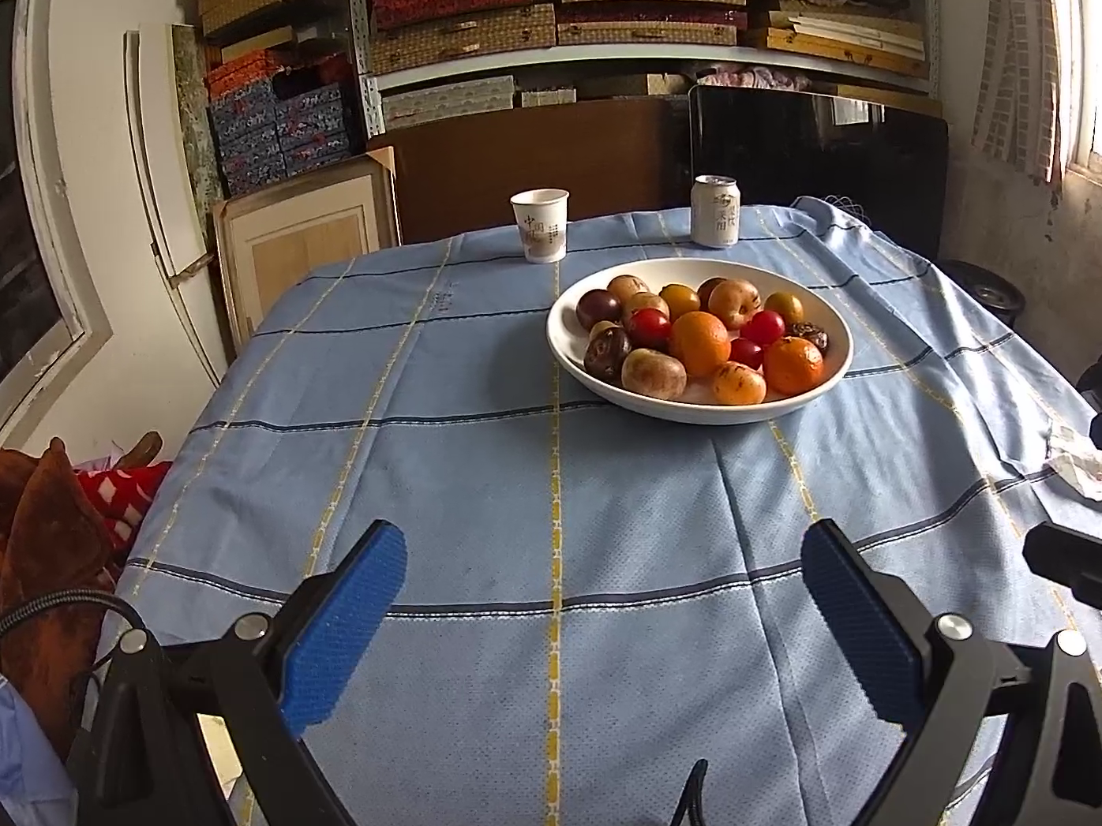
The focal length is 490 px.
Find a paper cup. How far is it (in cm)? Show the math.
Position in the image: (541, 211)
Endpoints: (518, 226), (566, 226)
Size in pixels = 566 - 518 = 48 px
Actual size ≈ 6.0 cm
Distance from the camera = focal length * actual size / size in pixels = 490 * 6.0 / 48 = 61.2 cm
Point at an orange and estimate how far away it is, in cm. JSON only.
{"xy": [791, 364], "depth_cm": 33.3}
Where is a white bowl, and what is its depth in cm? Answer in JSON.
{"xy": [686, 270], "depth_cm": 49.6}
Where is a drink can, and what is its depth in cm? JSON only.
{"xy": [717, 196], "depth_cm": 57.3}
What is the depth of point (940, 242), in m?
1.461
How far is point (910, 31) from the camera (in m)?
1.083
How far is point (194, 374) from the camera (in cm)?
112.1
